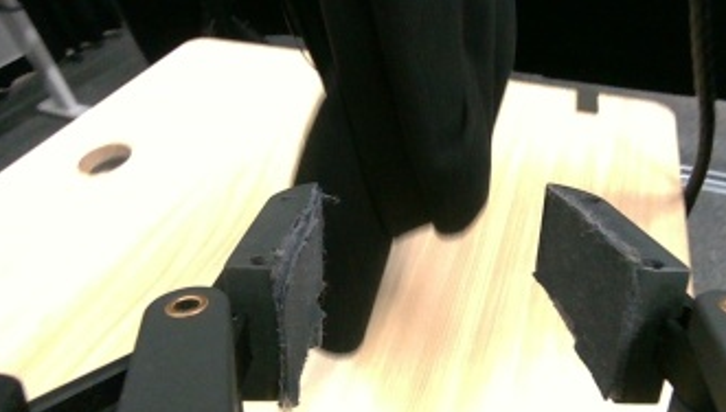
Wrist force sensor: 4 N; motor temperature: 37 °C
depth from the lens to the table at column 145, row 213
41.6 cm

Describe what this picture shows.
A wrist camera looks past two dark gripper jaws at a pale wood-grain surface with a round hole in it and a hanging piece of black cloth.

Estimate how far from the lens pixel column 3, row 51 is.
180.5 cm

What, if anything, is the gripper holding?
Nothing; its jaws are open

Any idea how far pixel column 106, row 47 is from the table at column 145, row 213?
220.5 cm

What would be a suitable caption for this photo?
Black fabric draped over a light wooden tabletop, seen between two open gripper jaws.

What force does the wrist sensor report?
4 N

